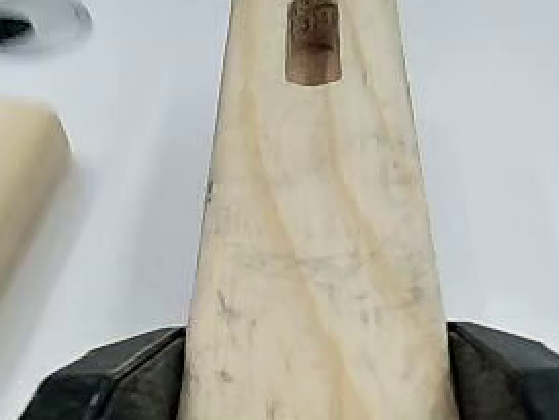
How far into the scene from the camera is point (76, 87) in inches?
11.03

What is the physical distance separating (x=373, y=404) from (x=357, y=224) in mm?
35

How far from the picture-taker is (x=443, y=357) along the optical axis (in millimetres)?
87

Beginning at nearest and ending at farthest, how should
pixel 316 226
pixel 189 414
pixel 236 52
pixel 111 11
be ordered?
pixel 189 414, pixel 316 226, pixel 236 52, pixel 111 11

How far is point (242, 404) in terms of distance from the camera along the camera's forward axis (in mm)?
84

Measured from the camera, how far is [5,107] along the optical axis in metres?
0.230

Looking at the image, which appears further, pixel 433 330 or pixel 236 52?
pixel 236 52

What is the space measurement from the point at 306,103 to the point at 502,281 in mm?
111

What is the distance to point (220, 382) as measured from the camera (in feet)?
0.286

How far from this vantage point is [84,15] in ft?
1.062

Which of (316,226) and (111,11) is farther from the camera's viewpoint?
(111,11)

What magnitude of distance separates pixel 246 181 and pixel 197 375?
41mm

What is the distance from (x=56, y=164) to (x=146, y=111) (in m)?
0.051

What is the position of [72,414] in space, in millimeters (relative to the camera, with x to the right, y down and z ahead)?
(-22, 22, 66)

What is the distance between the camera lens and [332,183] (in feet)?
0.376

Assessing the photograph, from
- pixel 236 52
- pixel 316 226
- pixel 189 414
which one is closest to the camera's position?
pixel 189 414

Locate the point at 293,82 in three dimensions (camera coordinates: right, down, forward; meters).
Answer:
(0.003, -0.026, 0.135)

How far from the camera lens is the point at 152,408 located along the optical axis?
3.05 inches

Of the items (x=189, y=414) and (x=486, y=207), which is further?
(x=486, y=207)

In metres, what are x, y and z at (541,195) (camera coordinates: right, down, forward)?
(0.100, -0.006, 0.235)

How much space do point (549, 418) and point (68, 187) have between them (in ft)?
0.666

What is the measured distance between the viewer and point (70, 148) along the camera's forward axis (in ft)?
0.819

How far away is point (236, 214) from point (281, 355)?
0.031 m
